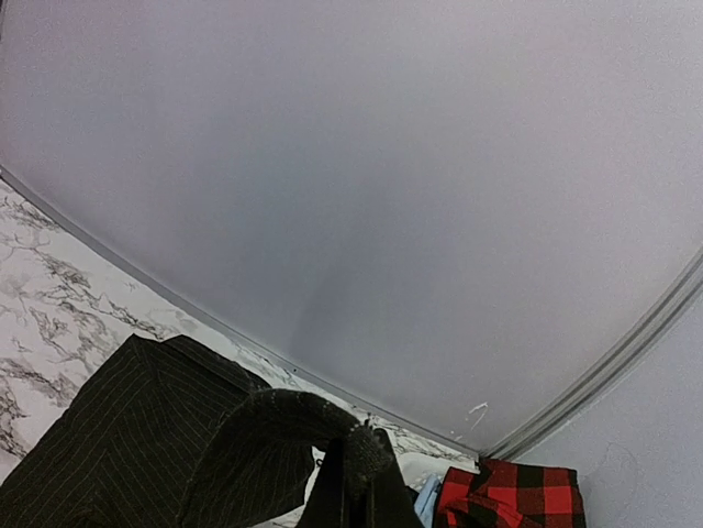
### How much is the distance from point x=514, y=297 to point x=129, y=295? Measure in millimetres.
543

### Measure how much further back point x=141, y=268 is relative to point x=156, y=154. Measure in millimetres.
94

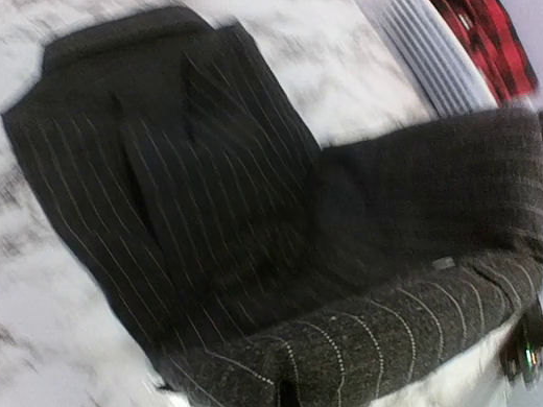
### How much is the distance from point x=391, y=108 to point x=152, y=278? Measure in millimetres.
361

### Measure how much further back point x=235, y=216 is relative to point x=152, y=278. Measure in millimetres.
44

